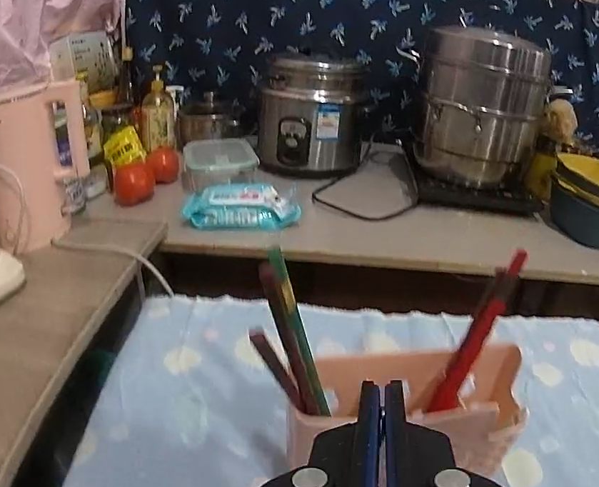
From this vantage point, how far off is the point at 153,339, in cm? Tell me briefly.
The point at 153,339 lies at roughly 50.4 cm from the camera.
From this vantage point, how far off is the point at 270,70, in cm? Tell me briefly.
The point at 270,70 lies at roughly 90.2 cm from the camera.
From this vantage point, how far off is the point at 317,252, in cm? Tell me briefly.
The point at 317,252 lies at roughly 68.1 cm from the camera.
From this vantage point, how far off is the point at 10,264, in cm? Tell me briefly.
The point at 10,264 lies at roughly 52.6 cm from the camera.
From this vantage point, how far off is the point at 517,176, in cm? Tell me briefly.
The point at 517,176 lies at roughly 85.2 cm from the camera.
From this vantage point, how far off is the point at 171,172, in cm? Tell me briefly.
The point at 171,172 lies at roughly 91.4 cm from the camera.
